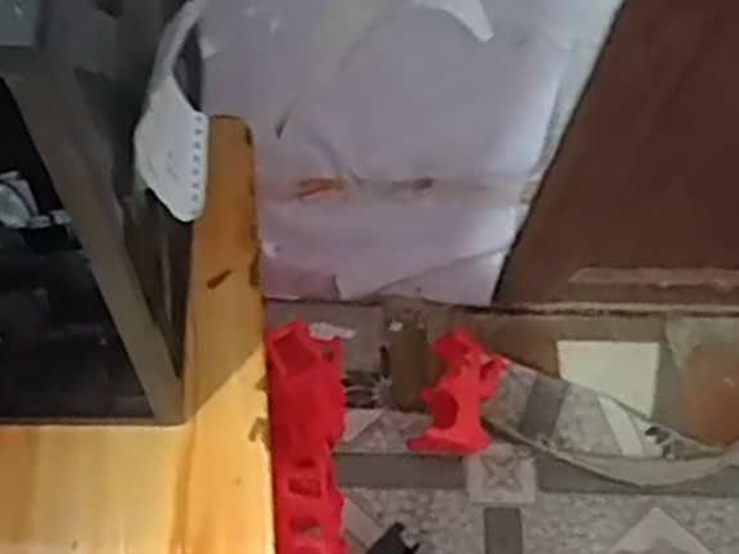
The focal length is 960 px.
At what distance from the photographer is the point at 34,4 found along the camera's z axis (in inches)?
13.25

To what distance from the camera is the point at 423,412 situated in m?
1.26

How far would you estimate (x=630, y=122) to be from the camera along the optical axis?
1.01m

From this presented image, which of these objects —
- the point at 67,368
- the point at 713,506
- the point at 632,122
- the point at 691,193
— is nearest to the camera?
the point at 67,368

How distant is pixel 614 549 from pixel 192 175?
2.721 feet

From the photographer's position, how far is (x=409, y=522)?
1209 mm

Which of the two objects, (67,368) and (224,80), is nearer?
(67,368)

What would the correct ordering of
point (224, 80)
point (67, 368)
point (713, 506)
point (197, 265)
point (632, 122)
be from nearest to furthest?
point (67, 368) → point (197, 265) → point (224, 80) → point (632, 122) → point (713, 506)

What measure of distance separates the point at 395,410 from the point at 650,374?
347 millimetres

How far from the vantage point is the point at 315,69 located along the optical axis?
34.70 inches

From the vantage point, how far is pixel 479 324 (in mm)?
1305

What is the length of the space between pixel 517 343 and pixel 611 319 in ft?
0.46

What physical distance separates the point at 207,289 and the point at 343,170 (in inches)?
12.44

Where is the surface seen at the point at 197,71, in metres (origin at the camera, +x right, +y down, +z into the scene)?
(-0.152, -0.181, 0.841)

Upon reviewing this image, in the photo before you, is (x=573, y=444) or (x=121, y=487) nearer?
(x=121, y=487)

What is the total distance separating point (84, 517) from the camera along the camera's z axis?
674 millimetres

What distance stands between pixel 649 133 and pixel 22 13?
806 mm

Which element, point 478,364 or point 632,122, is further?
point 478,364

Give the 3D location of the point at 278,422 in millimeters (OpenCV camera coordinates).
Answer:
(-107, 172, 1130)

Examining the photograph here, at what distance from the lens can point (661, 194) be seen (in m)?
1.12

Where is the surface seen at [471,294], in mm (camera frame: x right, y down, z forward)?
(137, 23, 1288)

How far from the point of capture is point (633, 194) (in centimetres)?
111.4

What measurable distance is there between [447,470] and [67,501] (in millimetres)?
646
